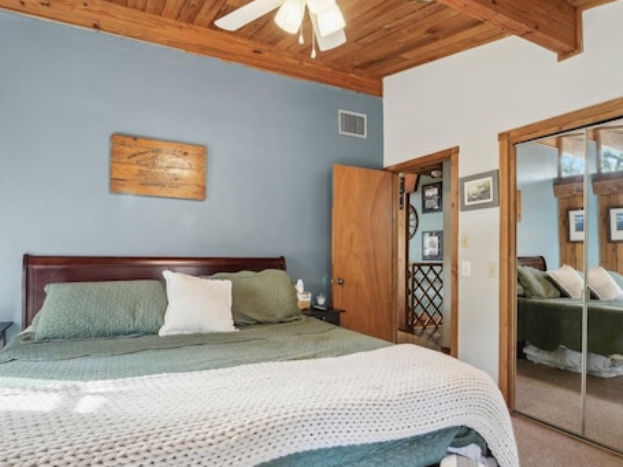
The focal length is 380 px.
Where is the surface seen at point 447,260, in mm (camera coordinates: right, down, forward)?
(1599, 343, 4787)

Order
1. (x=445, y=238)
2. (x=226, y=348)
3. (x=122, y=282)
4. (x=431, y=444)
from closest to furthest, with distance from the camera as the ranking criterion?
1. (x=431, y=444)
2. (x=226, y=348)
3. (x=122, y=282)
4. (x=445, y=238)

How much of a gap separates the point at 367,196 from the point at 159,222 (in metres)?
1.95

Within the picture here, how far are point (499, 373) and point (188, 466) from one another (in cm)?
277

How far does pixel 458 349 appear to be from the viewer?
10.9 ft

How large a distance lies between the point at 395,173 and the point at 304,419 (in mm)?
3320

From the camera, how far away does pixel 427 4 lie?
2.82 metres

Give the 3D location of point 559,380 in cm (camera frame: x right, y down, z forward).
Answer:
(170, 102, 280)

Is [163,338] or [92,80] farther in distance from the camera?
[92,80]

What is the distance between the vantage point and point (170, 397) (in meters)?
1.08

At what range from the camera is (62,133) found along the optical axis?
2.57m

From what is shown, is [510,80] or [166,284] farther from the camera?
[510,80]

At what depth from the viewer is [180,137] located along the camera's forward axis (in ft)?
9.85

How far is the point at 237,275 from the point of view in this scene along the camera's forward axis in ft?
8.94

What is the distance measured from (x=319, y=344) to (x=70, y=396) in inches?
44.4

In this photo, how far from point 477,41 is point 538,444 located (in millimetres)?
2930

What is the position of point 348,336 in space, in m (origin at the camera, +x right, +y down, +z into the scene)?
(0.19, 0.56, 2.07)

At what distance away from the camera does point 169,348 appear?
1752mm

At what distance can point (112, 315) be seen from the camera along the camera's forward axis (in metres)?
2.02

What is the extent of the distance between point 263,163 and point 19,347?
2.27 metres

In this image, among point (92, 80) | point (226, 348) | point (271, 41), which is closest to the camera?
point (226, 348)

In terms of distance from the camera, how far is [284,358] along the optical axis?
5.30 feet
